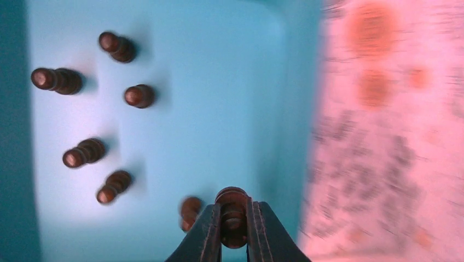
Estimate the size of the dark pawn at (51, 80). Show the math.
Physical size ~ 2.6 cm
Endpoints: (31, 80), (82, 82)
Size in the image = sqrt((82 - 31)**2 + (82 - 80)**2) = 51 px
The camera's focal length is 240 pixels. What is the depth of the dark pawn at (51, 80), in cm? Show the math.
Depth = focal length * physical size / size in the image = 240 * 2.6 / 51 = 12.2 cm
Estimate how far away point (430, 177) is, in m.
0.194
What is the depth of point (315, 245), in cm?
18.7
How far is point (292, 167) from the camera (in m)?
0.173
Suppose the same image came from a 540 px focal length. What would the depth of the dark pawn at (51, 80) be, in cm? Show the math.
Depth = focal length * physical size / size in the image = 540 * 2.6 / 51 = 27.5 cm
